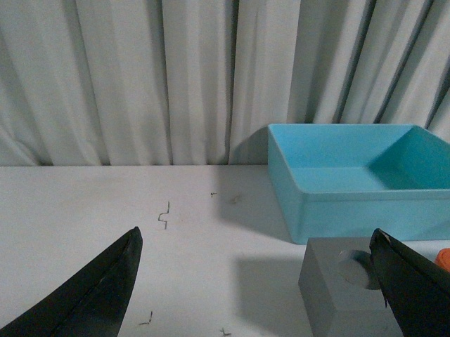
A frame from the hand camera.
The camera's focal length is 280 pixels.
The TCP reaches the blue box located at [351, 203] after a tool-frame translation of 160 mm right, 151 mm down and 222 mm forward.
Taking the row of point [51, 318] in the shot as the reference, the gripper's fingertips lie above it.
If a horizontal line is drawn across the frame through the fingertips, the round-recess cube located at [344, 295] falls below it.
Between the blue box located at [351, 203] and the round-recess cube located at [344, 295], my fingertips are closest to the round-recess cube.
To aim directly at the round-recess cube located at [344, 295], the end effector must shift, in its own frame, down.
